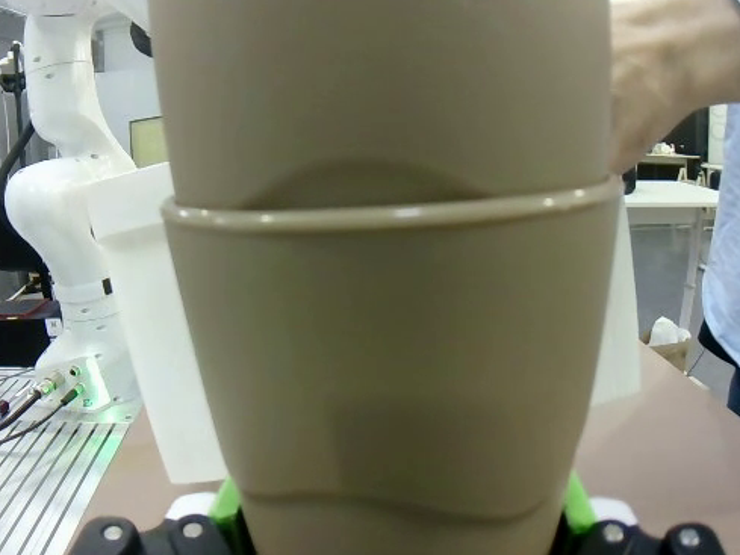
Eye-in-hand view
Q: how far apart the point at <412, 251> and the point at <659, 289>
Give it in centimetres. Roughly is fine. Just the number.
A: 399
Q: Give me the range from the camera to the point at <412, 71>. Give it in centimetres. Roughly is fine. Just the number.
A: 6
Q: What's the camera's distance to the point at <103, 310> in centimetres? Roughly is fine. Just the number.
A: 77
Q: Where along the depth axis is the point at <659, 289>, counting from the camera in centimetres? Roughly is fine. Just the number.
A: 349
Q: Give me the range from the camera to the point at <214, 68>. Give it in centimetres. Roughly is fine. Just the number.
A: 7
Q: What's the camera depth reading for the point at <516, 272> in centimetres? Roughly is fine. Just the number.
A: 7
